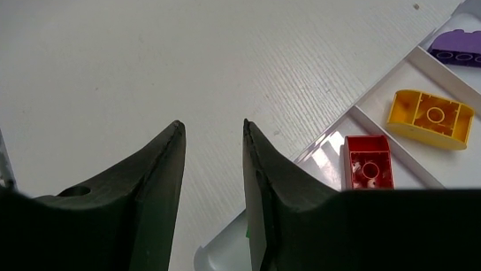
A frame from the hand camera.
* **fingertips to the purple brick located at (478, 50):** 27.8 cm
